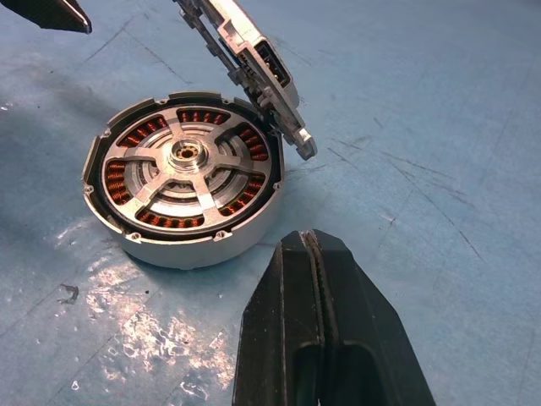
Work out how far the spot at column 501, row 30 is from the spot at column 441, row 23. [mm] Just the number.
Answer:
56
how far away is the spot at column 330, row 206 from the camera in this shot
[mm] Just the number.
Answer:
189
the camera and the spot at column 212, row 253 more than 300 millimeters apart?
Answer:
no
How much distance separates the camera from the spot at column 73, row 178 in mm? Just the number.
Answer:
188
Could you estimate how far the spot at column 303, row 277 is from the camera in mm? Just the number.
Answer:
74
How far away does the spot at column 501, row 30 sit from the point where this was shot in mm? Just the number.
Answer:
308
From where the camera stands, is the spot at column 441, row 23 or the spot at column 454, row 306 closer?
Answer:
spot at column 454, row 306
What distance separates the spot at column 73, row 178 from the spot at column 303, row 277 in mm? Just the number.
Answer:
167
